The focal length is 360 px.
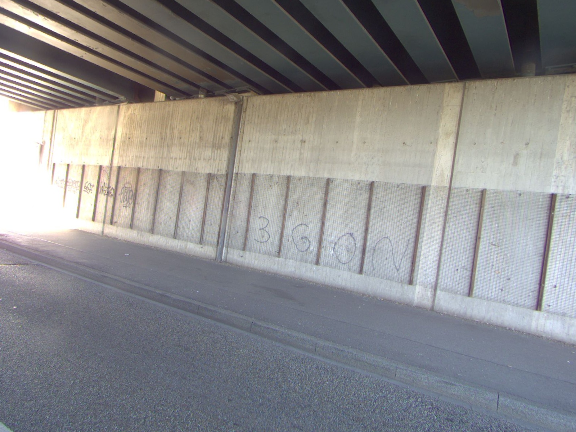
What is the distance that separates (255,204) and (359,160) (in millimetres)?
2923

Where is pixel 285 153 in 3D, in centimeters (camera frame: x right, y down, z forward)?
(-9, -152, 911)

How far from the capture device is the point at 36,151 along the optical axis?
1477 centimetres

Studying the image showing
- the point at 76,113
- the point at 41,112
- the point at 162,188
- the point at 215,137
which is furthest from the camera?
the point at 41,112

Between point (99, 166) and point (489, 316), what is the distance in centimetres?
1272

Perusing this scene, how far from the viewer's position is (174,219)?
35.3ft

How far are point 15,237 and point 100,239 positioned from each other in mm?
2403

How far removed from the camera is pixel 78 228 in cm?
1309

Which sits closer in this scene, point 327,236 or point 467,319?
point 467,319

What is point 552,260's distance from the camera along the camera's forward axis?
6.49 meters

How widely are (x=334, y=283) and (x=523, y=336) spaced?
3562 millimetres

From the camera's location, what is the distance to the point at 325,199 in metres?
8.51

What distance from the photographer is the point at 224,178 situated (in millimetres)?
9969

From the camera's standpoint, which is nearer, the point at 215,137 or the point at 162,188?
the point at 215,137

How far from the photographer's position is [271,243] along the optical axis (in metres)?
9.11

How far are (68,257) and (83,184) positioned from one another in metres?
6.44

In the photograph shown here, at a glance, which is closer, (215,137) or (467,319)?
(467,319)

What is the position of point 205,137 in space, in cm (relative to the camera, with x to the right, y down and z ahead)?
(-246, -222, 1042)

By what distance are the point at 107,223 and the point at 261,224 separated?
649 cm

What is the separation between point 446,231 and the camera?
7255 millimetres

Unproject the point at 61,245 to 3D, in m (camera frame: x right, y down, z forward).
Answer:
(-6.12, 0.77, 9.24)

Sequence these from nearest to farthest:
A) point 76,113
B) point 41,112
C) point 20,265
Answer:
point 20,265 → point 76,113 → point 41,112

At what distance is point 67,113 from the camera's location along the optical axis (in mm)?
13959
